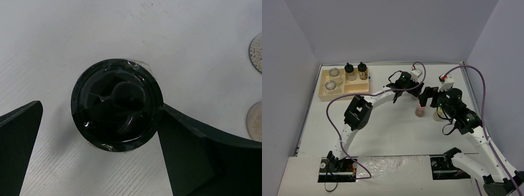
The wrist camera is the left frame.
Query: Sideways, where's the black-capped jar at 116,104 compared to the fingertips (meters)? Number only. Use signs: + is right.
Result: +0.012
